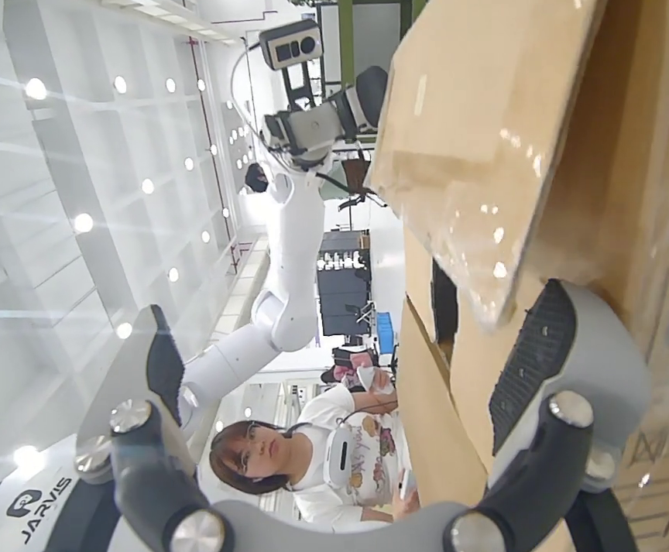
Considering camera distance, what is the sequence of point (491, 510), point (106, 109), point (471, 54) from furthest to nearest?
point (106, 109)
point (471, 54)
point (491, 510)

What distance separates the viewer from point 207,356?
2.108 feet

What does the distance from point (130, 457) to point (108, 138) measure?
21.356ft

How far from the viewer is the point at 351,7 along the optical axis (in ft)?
4.93

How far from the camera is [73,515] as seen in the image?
71 mm

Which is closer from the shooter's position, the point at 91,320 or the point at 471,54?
the point at 471,54

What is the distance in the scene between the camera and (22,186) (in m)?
4.35

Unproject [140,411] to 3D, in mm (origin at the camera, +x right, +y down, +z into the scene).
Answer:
(-42, 29, 79)

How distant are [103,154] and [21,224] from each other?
59.93 inches

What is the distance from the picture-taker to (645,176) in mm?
75

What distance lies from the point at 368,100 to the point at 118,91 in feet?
21.84

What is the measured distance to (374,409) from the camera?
1.11 m

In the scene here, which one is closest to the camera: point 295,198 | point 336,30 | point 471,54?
point 471,54

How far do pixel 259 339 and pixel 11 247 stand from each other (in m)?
5.00

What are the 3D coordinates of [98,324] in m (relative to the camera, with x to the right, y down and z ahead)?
(-3.261, 0.663, 5.137)

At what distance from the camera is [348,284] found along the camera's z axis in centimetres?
604.8

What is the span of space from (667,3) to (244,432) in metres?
1.19

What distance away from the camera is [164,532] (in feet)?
0.20

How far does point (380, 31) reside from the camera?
171.0 centimetres

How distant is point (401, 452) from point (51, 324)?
507.1 cm

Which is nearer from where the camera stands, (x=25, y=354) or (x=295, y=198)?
(x=295, y=198)

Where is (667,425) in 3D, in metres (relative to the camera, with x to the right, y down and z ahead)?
(0.094, 0.042, 0.093)

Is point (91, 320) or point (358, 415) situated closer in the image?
point (358, 415)
